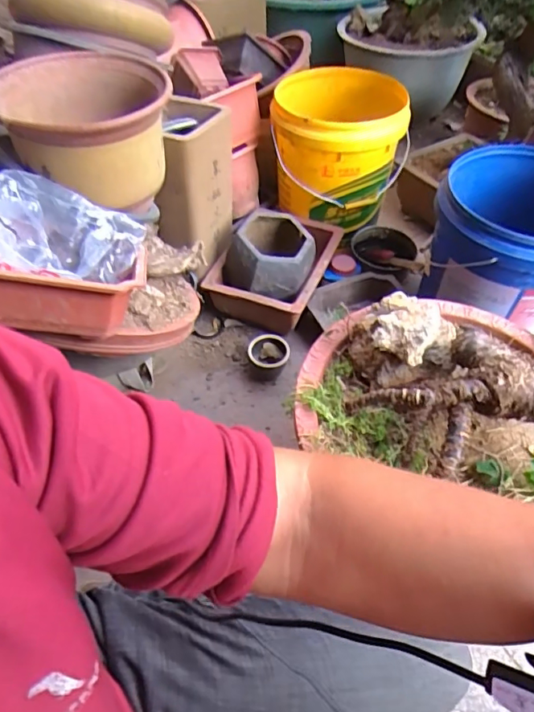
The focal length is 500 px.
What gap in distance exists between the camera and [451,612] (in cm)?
25.9

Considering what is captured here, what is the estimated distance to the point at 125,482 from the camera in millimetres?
233

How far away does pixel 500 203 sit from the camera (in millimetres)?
1049

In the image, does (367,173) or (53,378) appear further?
(367,173)

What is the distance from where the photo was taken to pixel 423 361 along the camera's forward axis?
691mm

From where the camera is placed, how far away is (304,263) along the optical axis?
1.037 metres

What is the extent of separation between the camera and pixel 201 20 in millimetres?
1540

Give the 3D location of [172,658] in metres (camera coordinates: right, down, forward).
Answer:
(-0.086, 0.275, 0.452)

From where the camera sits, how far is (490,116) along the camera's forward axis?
1.357 meters

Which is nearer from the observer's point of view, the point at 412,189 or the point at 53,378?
the point at 53,378

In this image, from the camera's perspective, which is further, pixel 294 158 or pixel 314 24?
pixel 314 24

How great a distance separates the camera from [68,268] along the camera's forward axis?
2.522 ft

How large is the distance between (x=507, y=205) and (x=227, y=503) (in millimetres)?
1032

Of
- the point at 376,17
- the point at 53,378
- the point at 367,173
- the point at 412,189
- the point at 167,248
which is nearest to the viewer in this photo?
the point at 53,378

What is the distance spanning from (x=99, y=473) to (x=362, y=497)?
140mm

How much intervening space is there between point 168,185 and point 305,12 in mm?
1083

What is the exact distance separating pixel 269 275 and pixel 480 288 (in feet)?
1.352

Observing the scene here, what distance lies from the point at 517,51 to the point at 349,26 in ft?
2.169

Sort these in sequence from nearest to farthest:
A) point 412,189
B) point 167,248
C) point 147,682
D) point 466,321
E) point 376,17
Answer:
point 147,682, point 466,321, point 167,248, point 412,189, point 376,17

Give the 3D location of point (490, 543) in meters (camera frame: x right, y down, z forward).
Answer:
(0.111, 0.094, 0.249)

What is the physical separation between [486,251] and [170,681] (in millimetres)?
758

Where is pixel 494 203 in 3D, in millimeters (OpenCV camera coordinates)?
(480, -321, 1049)

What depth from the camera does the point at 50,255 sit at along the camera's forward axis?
76.4 cm
